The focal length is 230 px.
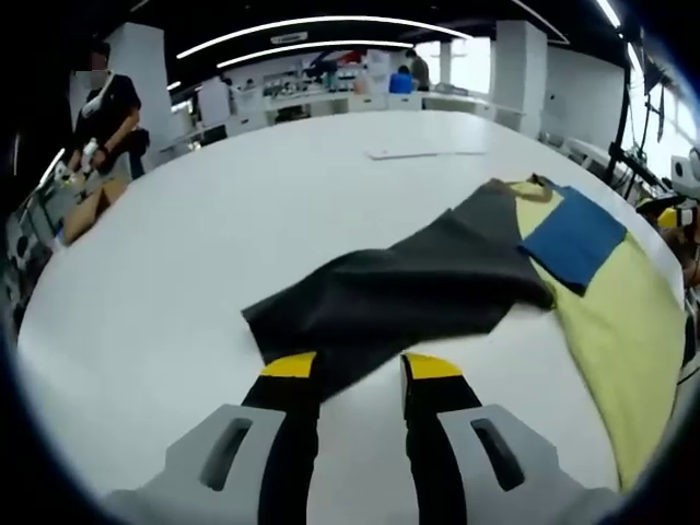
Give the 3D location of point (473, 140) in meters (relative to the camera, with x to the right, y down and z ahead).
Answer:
(0.289, -0.299, 0.489)

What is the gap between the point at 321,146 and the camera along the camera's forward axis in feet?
1.51

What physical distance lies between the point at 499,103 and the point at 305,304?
182.30 inches

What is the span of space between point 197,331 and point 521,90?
441.6 centimetres

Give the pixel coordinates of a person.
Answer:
[104,109]

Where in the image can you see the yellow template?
[629, 328]

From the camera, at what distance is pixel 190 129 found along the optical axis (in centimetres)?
162.2

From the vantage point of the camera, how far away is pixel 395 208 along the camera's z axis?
0.834 ft

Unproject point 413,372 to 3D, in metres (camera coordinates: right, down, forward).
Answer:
(0.023, 0.049, 0.089)

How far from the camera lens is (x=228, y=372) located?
13.0cm

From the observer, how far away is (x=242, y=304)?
172 mm

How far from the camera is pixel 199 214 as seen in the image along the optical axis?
29.0 cm

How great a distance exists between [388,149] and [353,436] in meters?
0.44

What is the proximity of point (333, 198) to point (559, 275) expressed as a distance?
26.9cm

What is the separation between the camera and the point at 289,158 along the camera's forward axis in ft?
1.38

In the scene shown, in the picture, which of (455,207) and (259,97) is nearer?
(455,207)

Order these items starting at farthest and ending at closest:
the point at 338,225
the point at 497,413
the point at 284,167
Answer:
the point at 284,167, the point at 338,225, the point at 497,413

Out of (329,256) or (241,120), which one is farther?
(241,120)

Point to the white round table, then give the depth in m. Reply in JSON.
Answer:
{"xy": [219, 241], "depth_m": 0.235}

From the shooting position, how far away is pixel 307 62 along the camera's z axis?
4.14 m
